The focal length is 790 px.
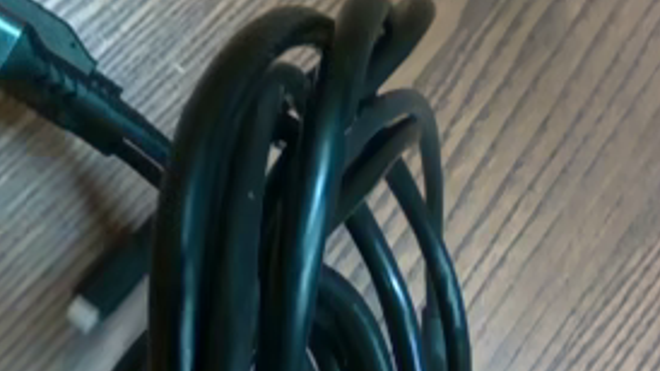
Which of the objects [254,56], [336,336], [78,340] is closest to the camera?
[254,56]

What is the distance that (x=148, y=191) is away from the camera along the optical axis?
8.00 inches

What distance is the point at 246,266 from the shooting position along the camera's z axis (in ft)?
0.26

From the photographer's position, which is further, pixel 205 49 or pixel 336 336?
pixel 205 49

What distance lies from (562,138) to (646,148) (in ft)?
0.11

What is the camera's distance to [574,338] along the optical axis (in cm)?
26.5

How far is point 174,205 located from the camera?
7.8 centimetres

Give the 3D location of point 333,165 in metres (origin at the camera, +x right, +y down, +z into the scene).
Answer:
(0.000, -0.002, 0.088)

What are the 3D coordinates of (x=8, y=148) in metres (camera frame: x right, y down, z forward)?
(-0.081, -0.010, 0.187)

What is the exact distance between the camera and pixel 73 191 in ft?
0.64

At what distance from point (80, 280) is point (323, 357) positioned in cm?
8.7

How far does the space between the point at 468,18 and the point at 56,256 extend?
0.14 m

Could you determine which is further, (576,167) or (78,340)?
(576,167)

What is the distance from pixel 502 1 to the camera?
0.26 m

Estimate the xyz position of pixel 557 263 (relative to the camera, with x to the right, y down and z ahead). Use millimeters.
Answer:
(70, 25, 263)

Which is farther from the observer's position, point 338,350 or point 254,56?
point 338,350

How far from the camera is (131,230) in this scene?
7.91 inches

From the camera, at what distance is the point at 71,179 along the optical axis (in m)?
0.19

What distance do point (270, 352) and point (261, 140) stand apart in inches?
0.92

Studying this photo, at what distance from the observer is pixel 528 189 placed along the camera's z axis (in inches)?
10.16

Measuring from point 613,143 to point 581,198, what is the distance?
2.2cm

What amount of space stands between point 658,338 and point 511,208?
7.3 cm

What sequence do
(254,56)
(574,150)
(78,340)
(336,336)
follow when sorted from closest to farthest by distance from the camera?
1. (254,56)
2. (336,336)
3. (78,340)
4. (574,150)
